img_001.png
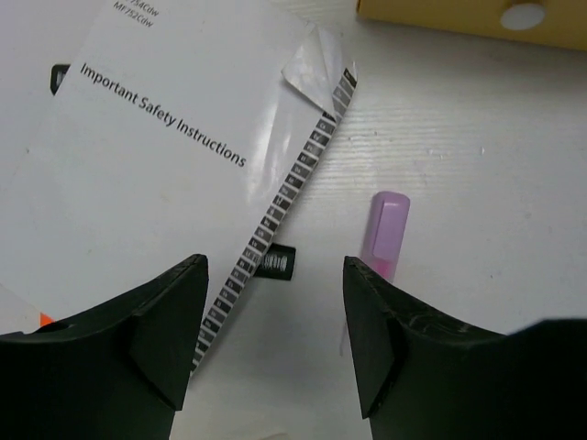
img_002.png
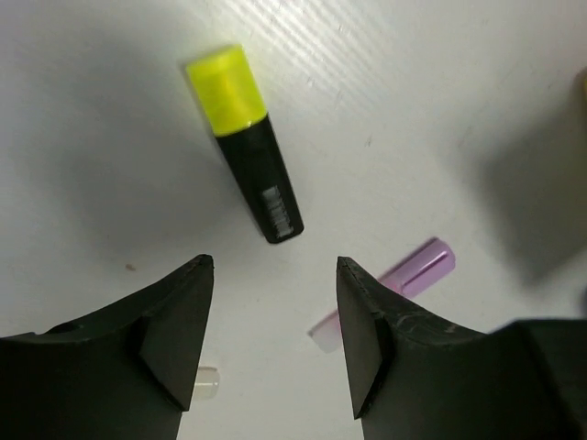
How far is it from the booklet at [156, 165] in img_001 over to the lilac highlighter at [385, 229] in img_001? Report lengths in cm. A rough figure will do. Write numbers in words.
sixteen centimetres
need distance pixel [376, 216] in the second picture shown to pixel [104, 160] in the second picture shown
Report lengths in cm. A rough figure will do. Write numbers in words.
sixteen centimetres
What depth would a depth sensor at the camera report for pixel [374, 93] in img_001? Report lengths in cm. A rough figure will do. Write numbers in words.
twenty-five centimetres
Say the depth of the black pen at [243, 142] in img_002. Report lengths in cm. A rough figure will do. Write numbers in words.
seventeen centimetres
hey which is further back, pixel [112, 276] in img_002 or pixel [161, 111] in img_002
pixel [112, 276] in img_002
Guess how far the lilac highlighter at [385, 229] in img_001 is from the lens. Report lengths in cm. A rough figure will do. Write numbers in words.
twenty-four centimetres
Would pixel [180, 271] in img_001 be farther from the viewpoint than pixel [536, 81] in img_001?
no
